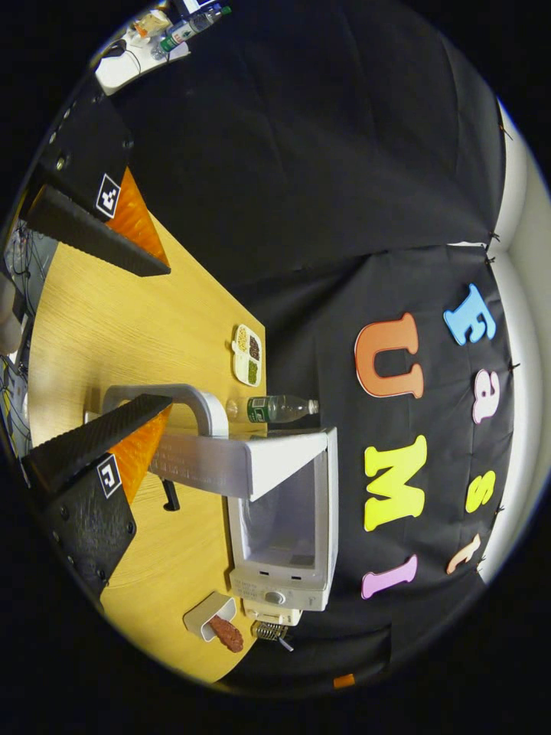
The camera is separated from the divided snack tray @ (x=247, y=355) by 61.9 cm.
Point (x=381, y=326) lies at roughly 77.1 cm from the camera.
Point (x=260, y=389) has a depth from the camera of 72.1 cm.
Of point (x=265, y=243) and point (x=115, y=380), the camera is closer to point (x=115, y=380).
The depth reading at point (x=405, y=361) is 74.7 cm.
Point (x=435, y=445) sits 69.3 cm from the camera.
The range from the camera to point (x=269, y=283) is 86.6 cm.
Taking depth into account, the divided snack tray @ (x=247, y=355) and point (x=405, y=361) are 61.0 cm apart.
